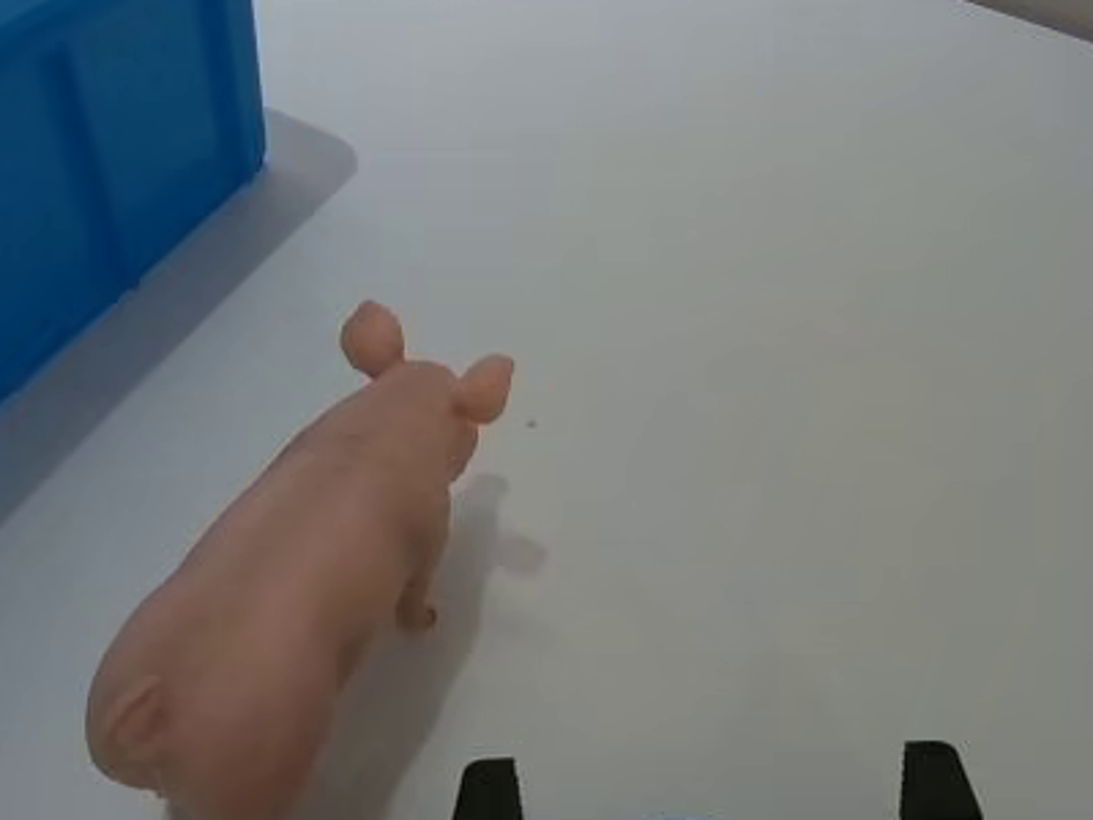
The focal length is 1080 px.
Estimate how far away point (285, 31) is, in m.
0.32
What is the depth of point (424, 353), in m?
0.24
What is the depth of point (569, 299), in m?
0.27
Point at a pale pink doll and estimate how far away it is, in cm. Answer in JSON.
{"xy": [214, 687], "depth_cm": 13.5}
